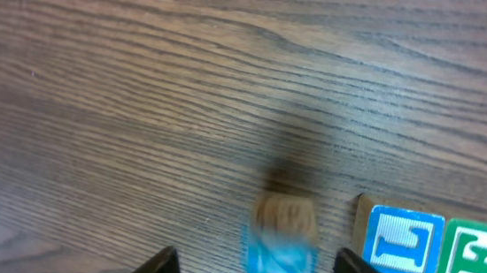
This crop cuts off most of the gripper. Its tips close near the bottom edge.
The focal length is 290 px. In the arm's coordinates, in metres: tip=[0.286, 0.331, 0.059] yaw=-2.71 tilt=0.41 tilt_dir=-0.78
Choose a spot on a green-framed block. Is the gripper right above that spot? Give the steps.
Green-framed block: pixel (483, 253)
Going straight down, the gripper lands at: (273, 214)
Error right in the picture ≈ 0.088 m
Error up in the picture ≈ -0.004 m
Picture right, in the arm's axes = (cos(yaw), sin(yaw)) = (cos(-2.71), sin(-2.71)) = (-0.908, -0.418)
Picture up, in the arm's axes = (-sin(yaw), cos(yaw)) = (0.418, -0.908)
Move = error right × picture right + error up × picture up = 0.088 × (-0.908, -0.418) + (-0.004) × (0.418, -0.908) = (-0.082, -0.033) m
Target = tip + move = (0.286, 0.331) + (-0.082, -0.033) = (0.204, 0.298) m
Distance to move = √((-0.082)² + (-0.033)²) = 0.088 m
Lined up (within 0.02 m)? 0.088 ≥ 0.02, so no
